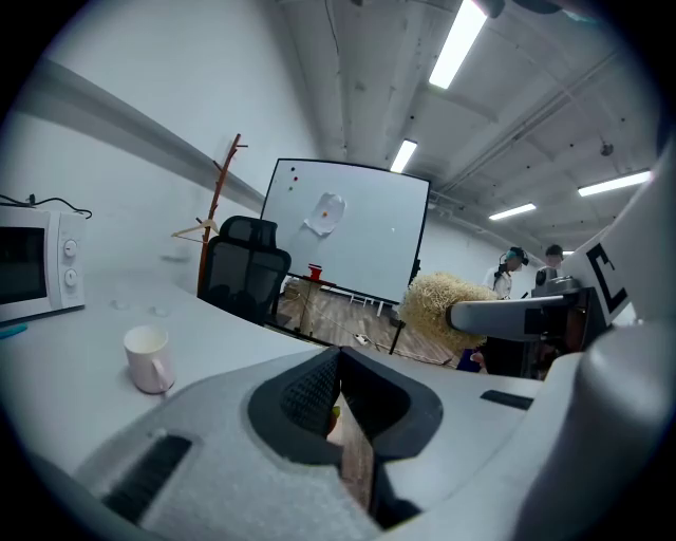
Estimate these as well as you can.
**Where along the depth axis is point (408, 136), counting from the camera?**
About 207.3 centimetres

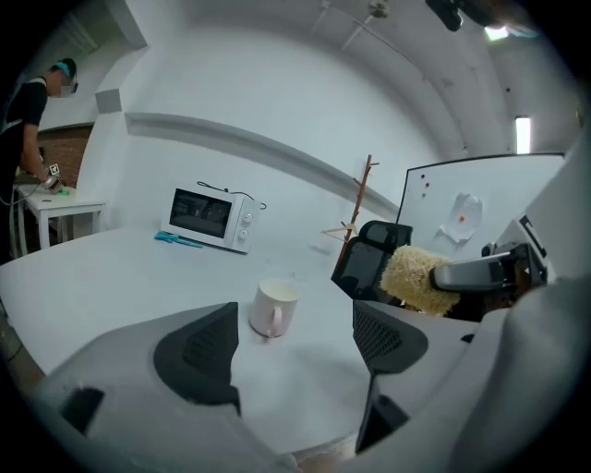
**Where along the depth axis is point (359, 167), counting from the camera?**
About 108.9 centimetres

